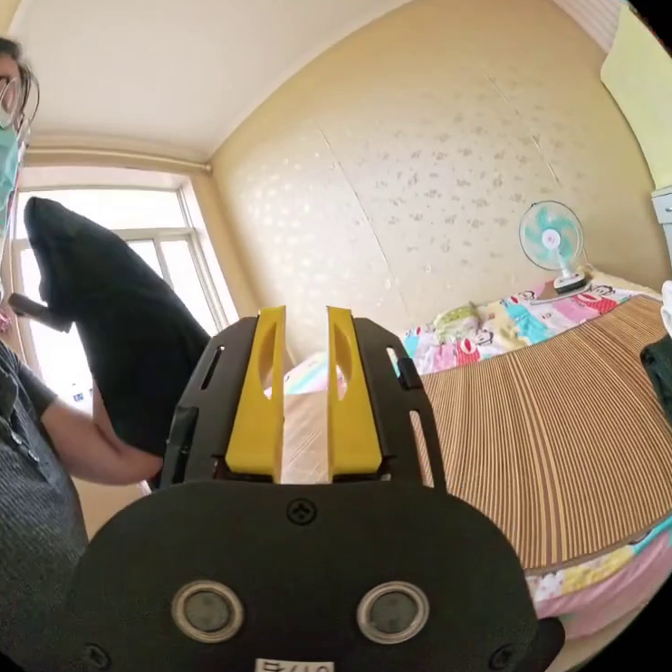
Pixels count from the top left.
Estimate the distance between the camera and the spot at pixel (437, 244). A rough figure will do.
~1.6 m.
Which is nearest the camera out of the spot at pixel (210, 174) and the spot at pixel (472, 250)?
The spot at pixel (472, 250).
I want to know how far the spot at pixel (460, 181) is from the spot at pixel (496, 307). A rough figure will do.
~0.8 m.
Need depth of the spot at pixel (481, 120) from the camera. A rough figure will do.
~1.1 m.
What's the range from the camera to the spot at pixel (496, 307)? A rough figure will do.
~1.4 m.
